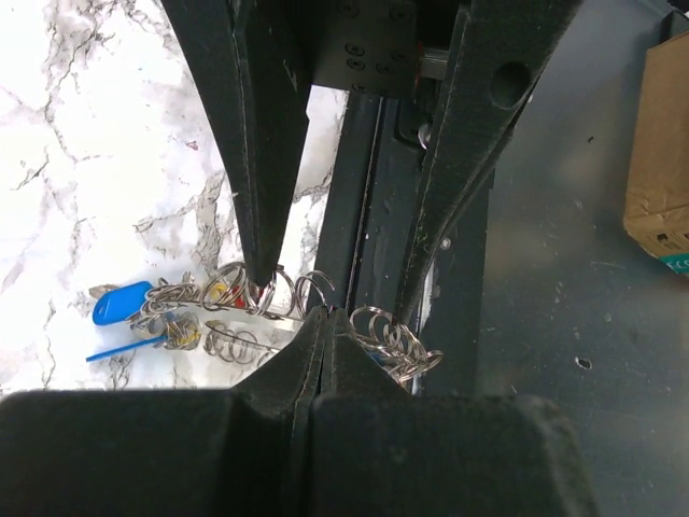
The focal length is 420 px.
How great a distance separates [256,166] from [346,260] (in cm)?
22.6

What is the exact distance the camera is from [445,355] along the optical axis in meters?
0.357

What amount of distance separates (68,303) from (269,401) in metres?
0.244

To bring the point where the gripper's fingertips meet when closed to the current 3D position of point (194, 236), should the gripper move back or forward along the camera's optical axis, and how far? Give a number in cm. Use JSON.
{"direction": "forward", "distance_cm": 14.4}

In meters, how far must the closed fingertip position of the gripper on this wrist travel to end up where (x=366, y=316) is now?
0.191

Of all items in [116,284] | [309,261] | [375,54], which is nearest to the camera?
[375,54]

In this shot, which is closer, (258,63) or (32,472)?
(32,472)

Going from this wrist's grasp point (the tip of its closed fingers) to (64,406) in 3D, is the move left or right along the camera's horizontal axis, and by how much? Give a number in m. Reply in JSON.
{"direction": "left", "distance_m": 0.016}

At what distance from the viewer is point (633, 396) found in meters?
0.443

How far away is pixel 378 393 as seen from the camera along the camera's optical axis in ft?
0.254

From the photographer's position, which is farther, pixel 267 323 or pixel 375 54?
pixel 267 323

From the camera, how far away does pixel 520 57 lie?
8.2 centimetres

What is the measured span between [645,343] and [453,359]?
0.266m

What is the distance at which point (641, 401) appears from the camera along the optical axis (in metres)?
0.448

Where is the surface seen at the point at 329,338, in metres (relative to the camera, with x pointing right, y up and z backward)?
(-0.005, -0.020, -0.111)

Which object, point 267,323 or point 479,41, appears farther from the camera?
point 267,323

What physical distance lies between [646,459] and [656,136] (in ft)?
1.162

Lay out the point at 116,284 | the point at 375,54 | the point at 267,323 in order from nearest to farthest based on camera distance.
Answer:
1. the point at 375,54
2. the point at 116,284
3. the point at 267,323

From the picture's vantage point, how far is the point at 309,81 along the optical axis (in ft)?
0.485

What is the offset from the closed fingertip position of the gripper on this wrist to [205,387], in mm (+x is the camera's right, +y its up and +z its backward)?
(-88, -63, -130)

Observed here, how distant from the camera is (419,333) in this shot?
35.0 cm

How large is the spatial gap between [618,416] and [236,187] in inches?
18.61

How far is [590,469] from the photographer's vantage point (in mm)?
402

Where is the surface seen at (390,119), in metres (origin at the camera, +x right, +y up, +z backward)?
(0.039, 0.131, -0.382)

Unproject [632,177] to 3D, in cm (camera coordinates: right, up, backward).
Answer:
(32.9, 10.0, -48.1)

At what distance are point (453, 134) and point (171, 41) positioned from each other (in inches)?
11.73

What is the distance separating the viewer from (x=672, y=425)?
0.461 m
